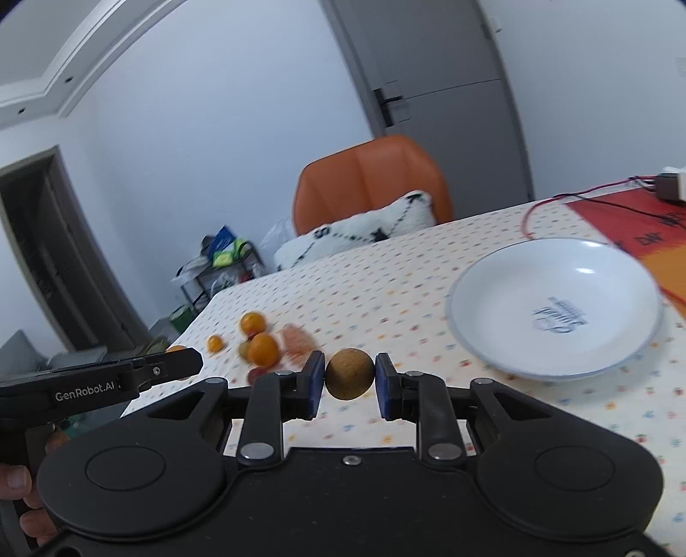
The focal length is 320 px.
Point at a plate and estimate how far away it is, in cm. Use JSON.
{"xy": [551, 308], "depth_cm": 27.3}
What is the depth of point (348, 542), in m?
0.035
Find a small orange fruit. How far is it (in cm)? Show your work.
Pixel: (263, 352)
Opposite edges: (261, 366), (269, 334)
Apparent span = √((269 - 261)² + (366 - 334)²) = 33 px
Real span ≈ 3.8 cm
Distance = focal length · real span / apparent span = 320 · 3.8 / 33 = 36.8 cm
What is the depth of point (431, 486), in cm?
4.7
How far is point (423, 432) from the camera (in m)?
0.066
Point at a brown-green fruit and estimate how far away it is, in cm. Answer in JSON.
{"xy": [348, 375], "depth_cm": 12.2}
